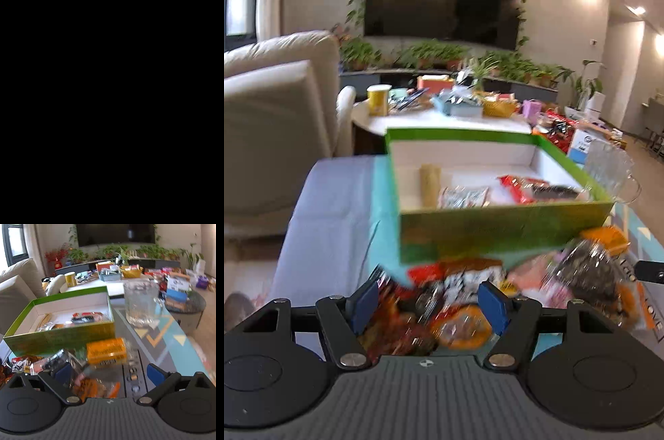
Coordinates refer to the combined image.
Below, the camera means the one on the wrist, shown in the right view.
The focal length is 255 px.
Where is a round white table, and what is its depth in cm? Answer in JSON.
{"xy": [444, 118], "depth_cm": 88.2}
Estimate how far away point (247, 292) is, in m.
0.72
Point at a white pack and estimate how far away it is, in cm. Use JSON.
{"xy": [464, 198], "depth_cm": 29.9}
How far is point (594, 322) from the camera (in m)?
0.07
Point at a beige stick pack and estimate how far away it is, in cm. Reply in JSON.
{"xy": [430, 183], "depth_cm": 34.2}
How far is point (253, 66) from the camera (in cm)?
35.8
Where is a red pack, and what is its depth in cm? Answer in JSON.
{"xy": [520, 188], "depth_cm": 32.6}
